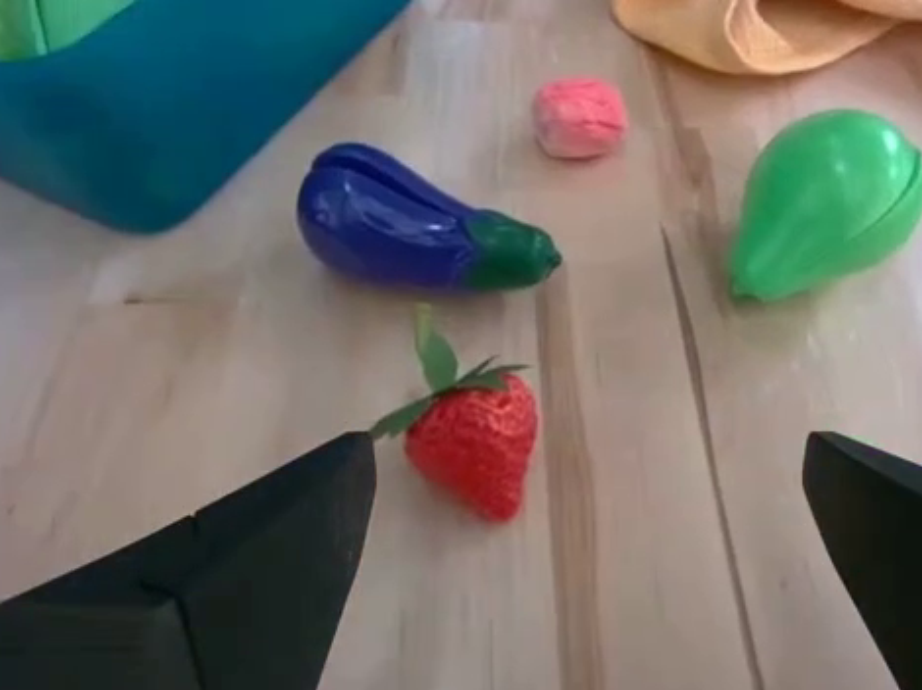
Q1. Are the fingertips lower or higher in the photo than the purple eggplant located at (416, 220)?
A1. lower

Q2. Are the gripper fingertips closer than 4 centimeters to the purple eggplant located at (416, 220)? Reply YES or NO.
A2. NO

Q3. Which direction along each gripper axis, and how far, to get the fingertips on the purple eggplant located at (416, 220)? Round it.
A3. left 5 centimeters, up 3 centimeters and forward 8 centimeters

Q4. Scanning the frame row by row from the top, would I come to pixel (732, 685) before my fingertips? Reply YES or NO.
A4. NO

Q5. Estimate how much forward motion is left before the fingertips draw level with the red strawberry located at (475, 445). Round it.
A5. 3 centimeters

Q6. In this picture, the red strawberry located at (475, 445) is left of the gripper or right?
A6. left

